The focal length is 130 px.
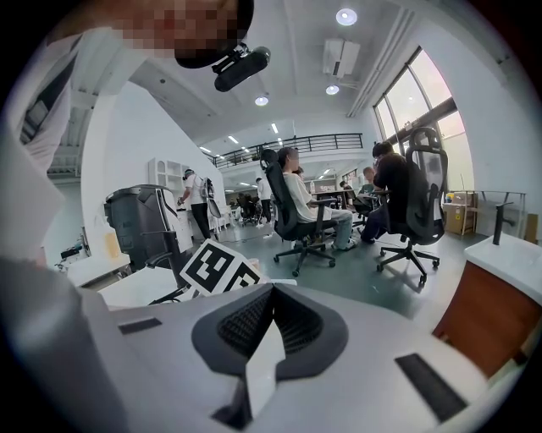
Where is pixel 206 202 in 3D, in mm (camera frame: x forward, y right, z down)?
(2380, -1377, -343)

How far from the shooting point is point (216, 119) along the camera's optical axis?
5380 millimetres

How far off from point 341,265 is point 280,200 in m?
0.896

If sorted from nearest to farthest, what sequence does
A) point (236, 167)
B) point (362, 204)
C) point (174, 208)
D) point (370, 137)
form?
point (174, 208), point (362, 204), point (370, 137), point (236, 167)

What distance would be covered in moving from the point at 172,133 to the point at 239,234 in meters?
3.104

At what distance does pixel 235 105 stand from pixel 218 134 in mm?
1805

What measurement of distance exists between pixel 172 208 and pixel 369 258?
7.626ft

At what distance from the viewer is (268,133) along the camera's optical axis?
22.829 feet

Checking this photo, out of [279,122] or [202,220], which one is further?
[279,122]

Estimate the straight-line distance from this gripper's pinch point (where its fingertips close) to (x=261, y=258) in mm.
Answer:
1571

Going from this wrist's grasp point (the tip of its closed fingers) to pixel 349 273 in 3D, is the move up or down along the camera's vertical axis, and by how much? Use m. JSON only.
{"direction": "down", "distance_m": 0.439}

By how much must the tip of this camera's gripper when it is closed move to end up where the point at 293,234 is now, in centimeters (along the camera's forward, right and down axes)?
(102.2, 17.5, 8.3)

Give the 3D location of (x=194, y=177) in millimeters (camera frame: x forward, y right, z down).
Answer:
(2177, -1559, -825)

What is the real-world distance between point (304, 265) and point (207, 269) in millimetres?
1284

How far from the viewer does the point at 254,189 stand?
794.0 centimetres

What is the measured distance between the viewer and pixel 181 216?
2053 millimetres

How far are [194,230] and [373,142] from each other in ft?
23.415

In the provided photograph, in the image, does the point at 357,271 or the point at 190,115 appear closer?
the point at 357,271

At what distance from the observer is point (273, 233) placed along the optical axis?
9.127 ft

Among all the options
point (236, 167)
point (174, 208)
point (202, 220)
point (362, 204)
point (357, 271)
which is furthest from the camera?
point (236, 167)

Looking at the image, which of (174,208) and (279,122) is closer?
(174,208)

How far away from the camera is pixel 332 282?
0.941 meters

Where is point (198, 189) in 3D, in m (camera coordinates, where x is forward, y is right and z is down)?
(2.222, -1.467, -0.575)

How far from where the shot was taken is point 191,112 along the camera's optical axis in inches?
172.56

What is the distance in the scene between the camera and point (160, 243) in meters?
1.028

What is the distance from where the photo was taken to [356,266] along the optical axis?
1.090 meters

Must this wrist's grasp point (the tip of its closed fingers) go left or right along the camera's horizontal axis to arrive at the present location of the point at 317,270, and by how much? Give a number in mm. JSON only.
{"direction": "right", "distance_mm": 422}
